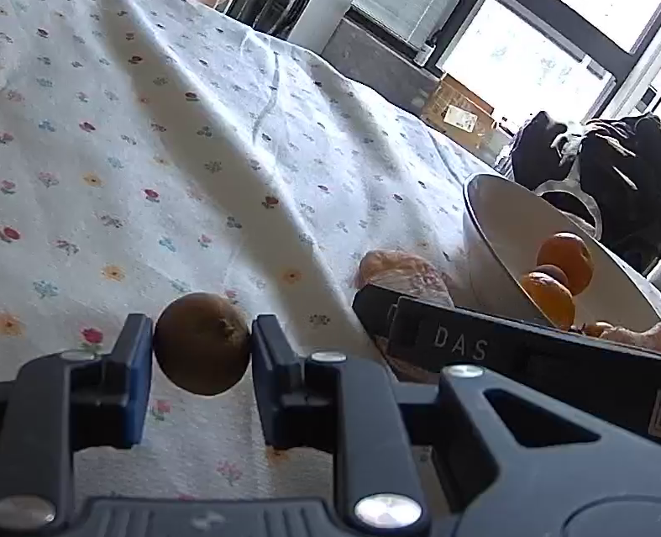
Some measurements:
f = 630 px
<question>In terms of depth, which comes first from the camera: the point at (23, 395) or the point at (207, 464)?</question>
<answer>It looks like the point at (23, 395) is nearer.</answer>
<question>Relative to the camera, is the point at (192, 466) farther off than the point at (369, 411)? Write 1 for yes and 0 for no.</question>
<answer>1</answer>
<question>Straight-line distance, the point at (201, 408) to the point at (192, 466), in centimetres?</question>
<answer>roughly 2.1 cm</answer>
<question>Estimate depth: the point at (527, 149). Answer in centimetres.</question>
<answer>131.4 cm from the camera.</answer>
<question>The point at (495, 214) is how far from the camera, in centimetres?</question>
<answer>Looks like 39.3 cm.</answer>
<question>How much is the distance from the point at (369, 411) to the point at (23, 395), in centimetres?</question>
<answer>Approximately 5.0 cm.</answer>
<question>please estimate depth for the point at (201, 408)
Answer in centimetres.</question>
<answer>About 18.3 cm.</answer>
